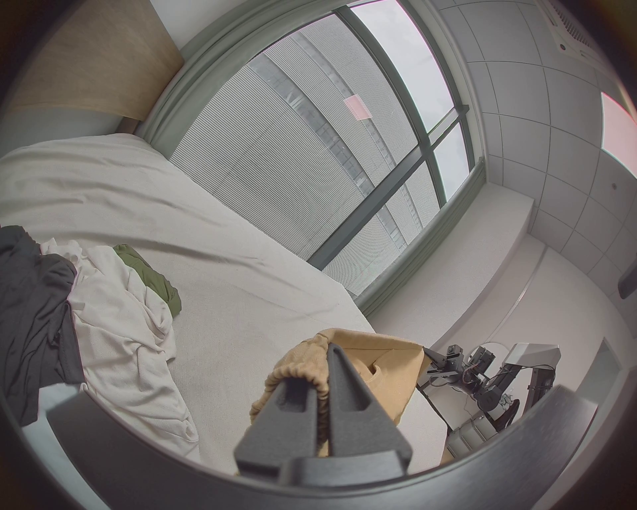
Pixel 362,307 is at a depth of 1.87 metres.
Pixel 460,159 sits 1.67 metres from the camera.
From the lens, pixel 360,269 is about 1.83 metres away.
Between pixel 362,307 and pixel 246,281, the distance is 1.62 metres.
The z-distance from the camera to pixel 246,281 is 0.52 metres.
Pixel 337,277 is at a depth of 1.75 metres.
